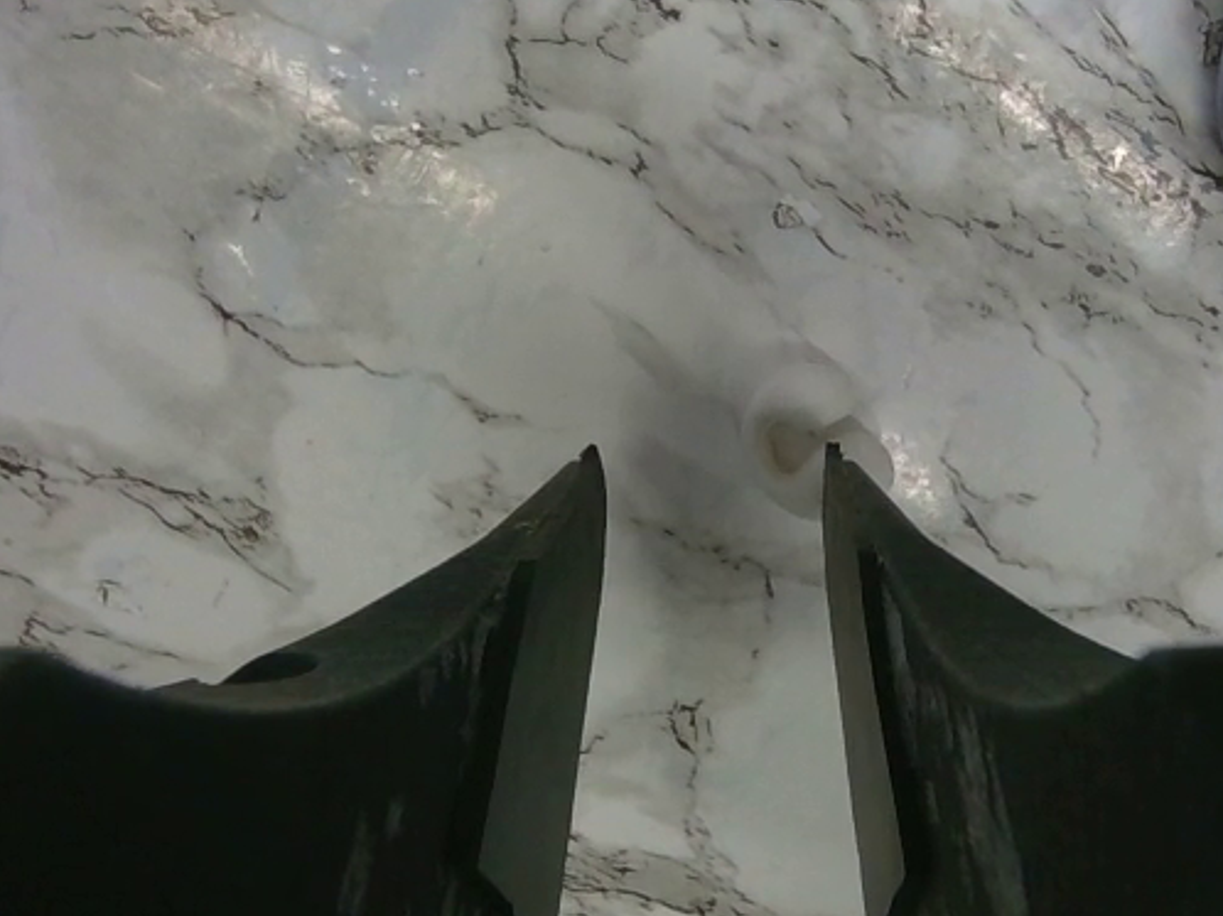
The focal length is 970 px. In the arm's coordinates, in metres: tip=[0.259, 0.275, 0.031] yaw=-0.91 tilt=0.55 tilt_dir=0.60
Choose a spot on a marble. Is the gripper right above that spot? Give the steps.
Marble: at (440, 119)
Where the gripper would land: (711, 438)
Gap right in the image ≈ -0.039 m
Gap up in the image ≈ 0.053 m
Image right, in the arm's axes = (cos(yaw), sin(yaw)) = (cos(-0.91), sin(-0.91)) = (0.614, -0.790)
Image up, in the arm's axes = (-sin(yaw), cos(yaw)) = (0.790, 0.614)
Move = gap right × image right + gap up × image up = -0.039 × (0.614, -0.790) + 0.053 × (0.790, 0.614) = (0.018, 0.063) m
New position = tip + move = (0.259, 0.275) + (0.018, 0.063) = (0.277, 0.338) m
Length of the move = √(0.018² + 0.063²) = 0.066 m
Lined up (within 0.02 m)? 0.066 ≥ 0.02, so no
